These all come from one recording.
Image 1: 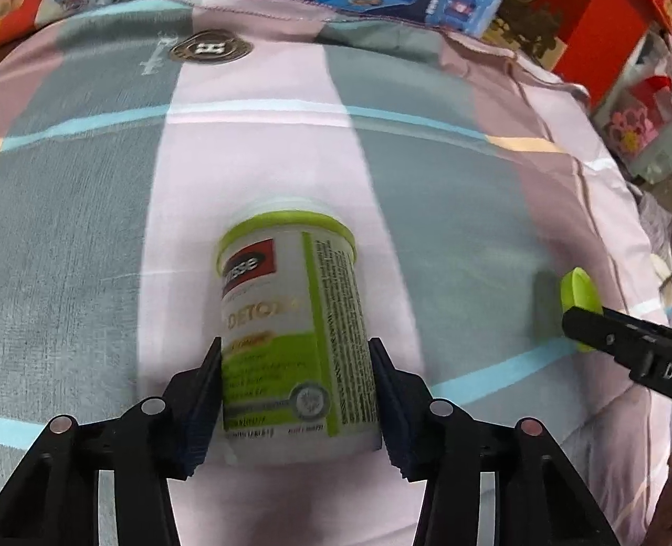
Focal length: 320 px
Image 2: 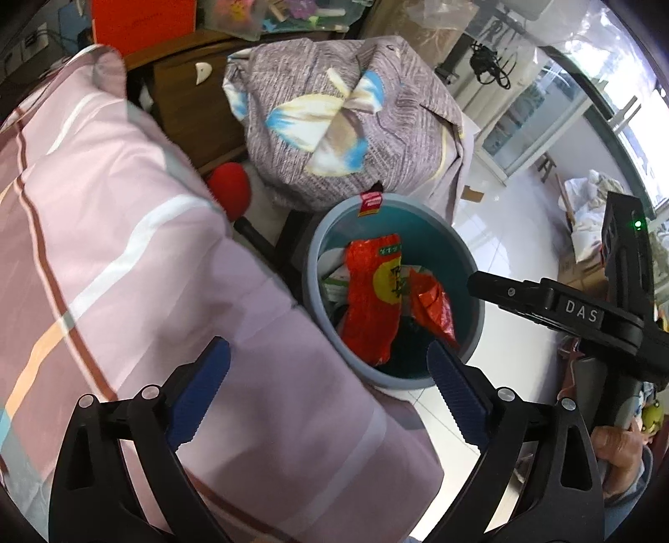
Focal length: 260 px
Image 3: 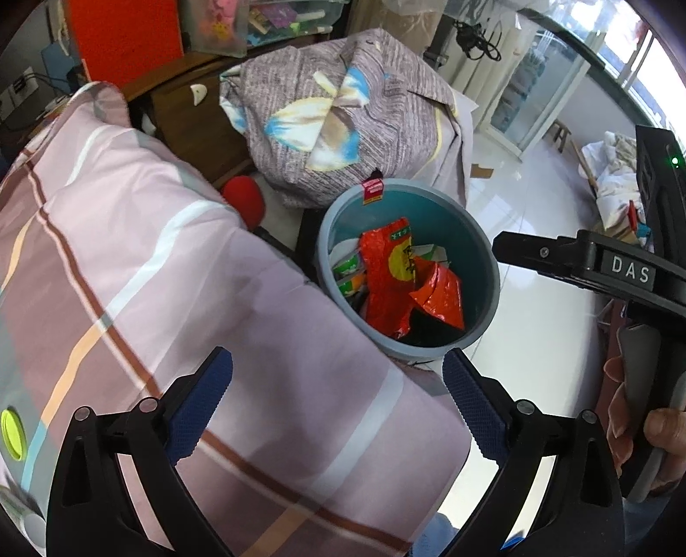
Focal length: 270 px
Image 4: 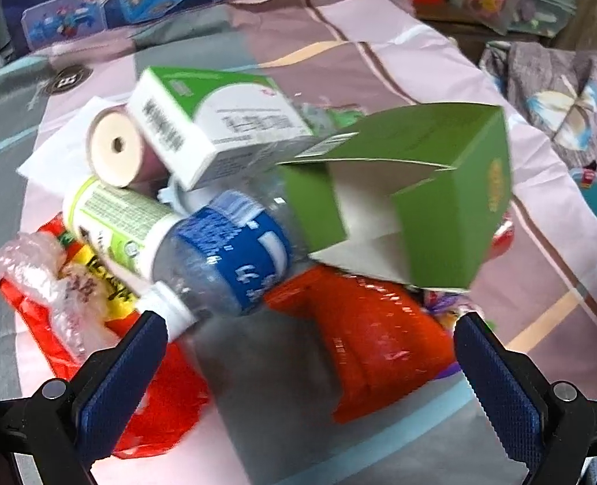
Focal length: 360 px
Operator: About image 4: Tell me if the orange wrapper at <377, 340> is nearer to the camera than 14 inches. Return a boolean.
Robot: True
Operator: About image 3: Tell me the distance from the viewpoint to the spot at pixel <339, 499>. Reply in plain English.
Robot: Somewhere near 5.1 inches.
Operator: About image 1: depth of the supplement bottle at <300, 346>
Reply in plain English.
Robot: 3.6 inches, roughly.
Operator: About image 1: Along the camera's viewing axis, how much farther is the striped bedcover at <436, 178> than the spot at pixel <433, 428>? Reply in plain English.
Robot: Approximately 5.8 inches.
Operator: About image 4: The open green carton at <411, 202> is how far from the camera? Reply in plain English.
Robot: It's about 5.2 inches away.
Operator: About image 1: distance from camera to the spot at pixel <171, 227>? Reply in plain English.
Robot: Close to 5.8 inches.
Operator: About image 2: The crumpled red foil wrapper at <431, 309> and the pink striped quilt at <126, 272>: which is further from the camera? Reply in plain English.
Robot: The crumpled red foil wrapper.
